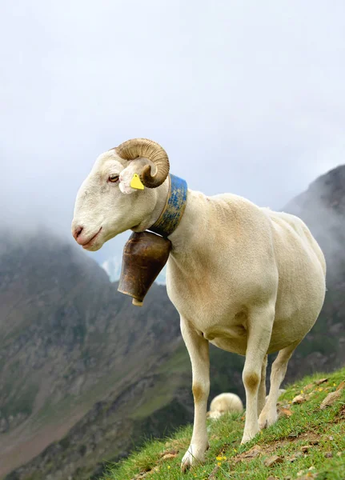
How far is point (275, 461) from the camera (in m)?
5.020
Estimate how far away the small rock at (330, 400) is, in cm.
698.0
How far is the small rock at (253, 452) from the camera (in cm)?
585.7
